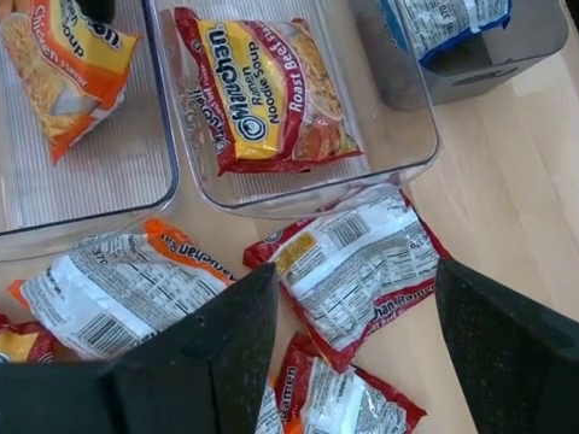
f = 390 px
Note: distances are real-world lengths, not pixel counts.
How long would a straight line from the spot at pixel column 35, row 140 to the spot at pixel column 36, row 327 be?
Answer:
0.15m.
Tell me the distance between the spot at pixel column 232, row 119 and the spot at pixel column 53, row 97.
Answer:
0.13m.
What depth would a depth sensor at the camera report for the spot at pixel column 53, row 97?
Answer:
0.29m.
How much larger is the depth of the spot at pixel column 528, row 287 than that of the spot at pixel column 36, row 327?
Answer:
0.07m.
